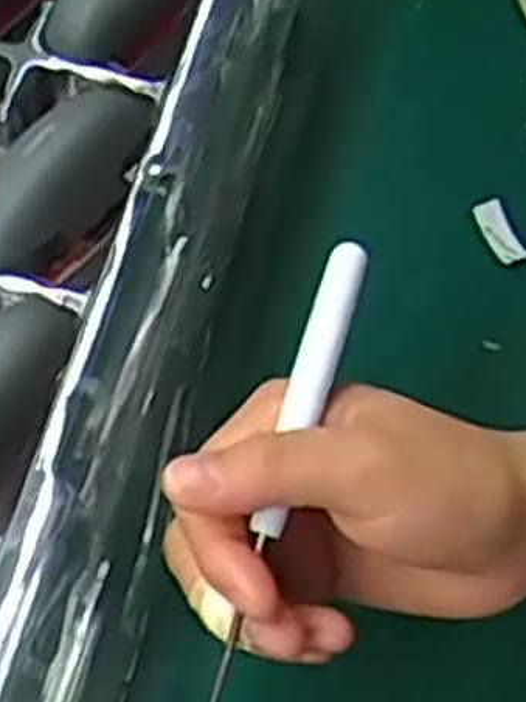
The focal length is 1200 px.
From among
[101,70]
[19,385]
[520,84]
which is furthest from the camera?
[520,84]

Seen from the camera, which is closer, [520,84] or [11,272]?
[11,272]

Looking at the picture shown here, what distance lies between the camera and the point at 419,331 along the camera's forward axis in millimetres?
445

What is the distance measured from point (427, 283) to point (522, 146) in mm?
70

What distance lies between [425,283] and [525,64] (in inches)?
4.26

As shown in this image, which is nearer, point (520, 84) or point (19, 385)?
point (19, 385)

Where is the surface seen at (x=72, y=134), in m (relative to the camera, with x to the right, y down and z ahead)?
(-0.051, -0.058, 0.319)

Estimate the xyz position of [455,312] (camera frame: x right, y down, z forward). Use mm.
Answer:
(70, -14, 449)

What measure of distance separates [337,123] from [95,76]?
0.518ft

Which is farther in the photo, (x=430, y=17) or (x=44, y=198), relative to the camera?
(x=430, y=17)

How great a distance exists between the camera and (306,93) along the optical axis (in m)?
0.482

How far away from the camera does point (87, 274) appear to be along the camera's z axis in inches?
13.34

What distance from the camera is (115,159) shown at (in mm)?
333

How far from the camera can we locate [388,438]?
0.313 meters

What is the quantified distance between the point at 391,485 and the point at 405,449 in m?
0.013

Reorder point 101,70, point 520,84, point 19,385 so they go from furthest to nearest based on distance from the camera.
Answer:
point 520,84 > point 101,70 > point 19,385

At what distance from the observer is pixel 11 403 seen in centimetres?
30.8

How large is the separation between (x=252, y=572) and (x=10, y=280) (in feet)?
0.328

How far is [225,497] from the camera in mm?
300

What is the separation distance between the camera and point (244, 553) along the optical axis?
306mm

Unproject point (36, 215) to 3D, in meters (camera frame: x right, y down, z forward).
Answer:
(-0.061, -0.036, 0.317)

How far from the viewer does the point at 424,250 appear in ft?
1.512

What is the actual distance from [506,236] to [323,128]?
0.083 meters
